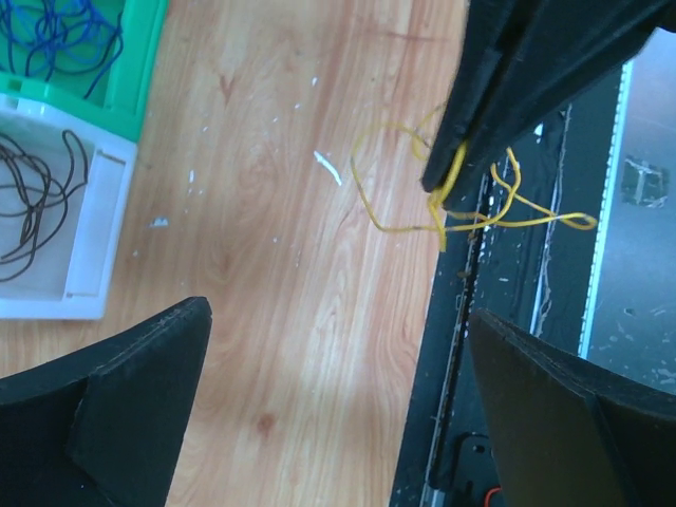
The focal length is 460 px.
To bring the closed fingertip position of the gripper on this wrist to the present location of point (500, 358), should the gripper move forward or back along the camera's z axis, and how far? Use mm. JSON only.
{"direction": "back", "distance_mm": 31}

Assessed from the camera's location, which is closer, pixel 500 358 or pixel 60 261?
pixel 500 358

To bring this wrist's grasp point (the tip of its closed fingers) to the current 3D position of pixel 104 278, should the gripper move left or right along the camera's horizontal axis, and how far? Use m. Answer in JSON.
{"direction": "left", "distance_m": 0.153}

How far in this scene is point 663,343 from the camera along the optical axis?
17.57 inches

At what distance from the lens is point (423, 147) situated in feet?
1.295

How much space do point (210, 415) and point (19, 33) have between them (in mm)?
304

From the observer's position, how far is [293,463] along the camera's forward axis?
1.167 ft

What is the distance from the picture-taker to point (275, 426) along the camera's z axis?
1.160 feet

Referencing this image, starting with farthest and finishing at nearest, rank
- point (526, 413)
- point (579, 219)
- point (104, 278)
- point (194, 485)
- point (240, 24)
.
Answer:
1. point (579, 219)
2. point (240, 24)
3. point (194, 485)
4. point (104, 278)
5. point (526, 413)

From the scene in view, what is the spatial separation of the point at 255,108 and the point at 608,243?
1.150 feet

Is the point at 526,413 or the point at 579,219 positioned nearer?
the point at 526,413

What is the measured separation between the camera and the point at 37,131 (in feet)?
0.896

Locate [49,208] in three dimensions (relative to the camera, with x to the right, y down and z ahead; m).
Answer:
(-0.196, -0.030, 0.308)

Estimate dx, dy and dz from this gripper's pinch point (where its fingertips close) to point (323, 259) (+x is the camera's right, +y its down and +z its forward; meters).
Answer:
(-0.011, -0.015, 0.220)

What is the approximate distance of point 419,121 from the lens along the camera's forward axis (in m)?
0.395

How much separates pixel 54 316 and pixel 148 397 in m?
0.211

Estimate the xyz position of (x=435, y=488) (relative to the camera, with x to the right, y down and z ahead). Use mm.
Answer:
(84, 203, 390)

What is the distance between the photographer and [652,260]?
44.7 centimetres

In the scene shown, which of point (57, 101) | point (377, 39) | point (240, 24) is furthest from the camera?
point (377, 39)

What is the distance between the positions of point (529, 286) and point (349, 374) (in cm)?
18.5

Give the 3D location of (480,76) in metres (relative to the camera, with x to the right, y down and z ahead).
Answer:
(0.035, -0.044, 0.113)

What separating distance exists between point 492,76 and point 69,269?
27.3 centimetres

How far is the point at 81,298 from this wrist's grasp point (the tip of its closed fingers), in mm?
212

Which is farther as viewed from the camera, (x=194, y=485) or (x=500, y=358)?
(x=194, y=485)

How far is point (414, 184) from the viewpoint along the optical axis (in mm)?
391

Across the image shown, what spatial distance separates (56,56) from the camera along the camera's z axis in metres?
0.320

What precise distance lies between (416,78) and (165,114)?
8.29 inches
